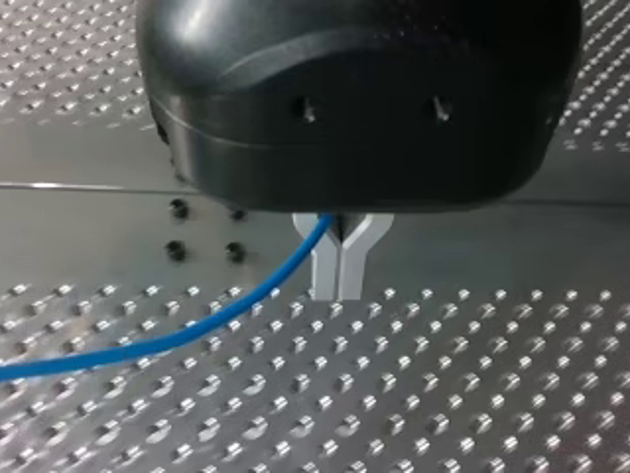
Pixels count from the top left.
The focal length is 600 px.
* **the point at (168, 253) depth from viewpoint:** 30 cm.
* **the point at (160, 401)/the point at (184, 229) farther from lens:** The point at (184, 229).
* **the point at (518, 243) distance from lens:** 35 cm.
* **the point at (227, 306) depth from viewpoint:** 28 cm.
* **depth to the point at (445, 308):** 31 cm.
